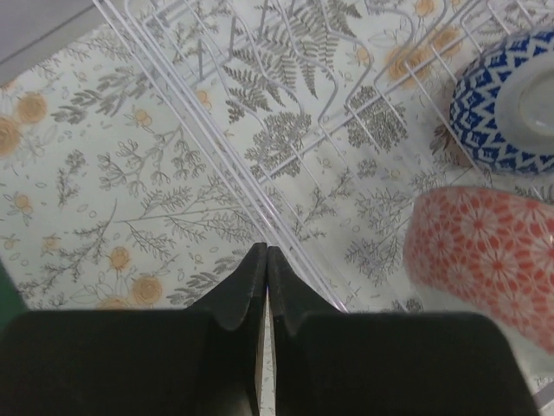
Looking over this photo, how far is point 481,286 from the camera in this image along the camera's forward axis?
0.136m

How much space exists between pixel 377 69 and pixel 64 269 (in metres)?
0.346

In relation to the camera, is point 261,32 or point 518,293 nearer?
point 518,293

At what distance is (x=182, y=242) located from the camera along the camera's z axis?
31.3 centimetres

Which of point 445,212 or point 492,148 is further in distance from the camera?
point 492,148

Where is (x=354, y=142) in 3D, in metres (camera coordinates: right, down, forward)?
(0.077, -0.063, 0.311)

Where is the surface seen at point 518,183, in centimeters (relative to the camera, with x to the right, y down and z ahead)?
(22.8, -2.6, 30.8)

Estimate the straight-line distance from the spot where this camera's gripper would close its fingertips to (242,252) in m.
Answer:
0.166

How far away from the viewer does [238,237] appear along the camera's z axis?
0.313 metres

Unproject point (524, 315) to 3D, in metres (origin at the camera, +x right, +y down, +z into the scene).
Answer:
(0.096, 0.039, 0.127)

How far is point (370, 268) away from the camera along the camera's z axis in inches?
12.22

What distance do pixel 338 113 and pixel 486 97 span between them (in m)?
0.116

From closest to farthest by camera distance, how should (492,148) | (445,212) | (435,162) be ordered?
(445,212) < (492,148) < (435,162)

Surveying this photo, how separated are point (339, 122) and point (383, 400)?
0.995ft

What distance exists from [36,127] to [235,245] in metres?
0.218

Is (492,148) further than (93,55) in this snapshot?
No

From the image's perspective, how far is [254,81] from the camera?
0.313 m

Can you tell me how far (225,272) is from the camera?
0.313 m

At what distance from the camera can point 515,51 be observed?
0.236m

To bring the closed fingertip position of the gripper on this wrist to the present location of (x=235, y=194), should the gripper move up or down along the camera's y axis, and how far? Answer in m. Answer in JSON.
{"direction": "up", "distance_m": 0.033}

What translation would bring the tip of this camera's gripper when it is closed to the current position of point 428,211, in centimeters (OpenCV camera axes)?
(7.8, -1.8, 1.4)

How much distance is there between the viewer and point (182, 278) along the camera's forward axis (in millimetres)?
313

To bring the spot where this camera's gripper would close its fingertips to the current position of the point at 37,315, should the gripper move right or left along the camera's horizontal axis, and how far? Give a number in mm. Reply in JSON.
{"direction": "left", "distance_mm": 22}

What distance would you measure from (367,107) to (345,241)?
0.124 meters

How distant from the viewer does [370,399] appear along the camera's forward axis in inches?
1.16

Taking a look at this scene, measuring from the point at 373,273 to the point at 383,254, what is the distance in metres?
0.020

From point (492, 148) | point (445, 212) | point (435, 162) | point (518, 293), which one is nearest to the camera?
point (518, 293)
